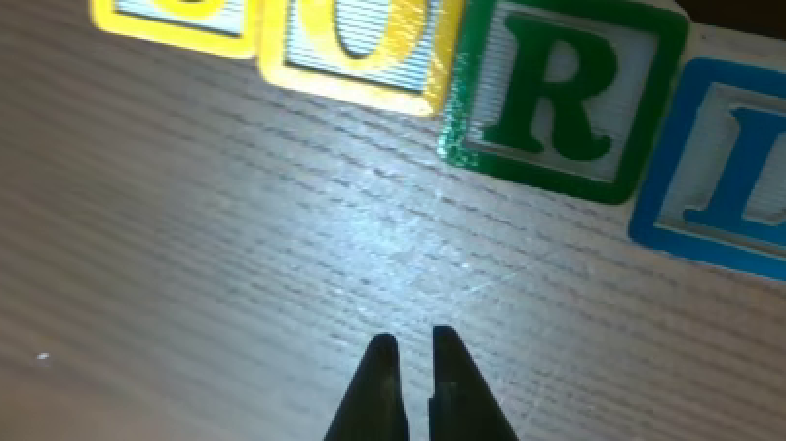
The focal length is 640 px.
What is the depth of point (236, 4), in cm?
9.7
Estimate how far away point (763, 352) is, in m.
0.13
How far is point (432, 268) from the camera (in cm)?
14.1
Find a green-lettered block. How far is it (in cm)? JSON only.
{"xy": [574, 32], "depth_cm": 8.6}
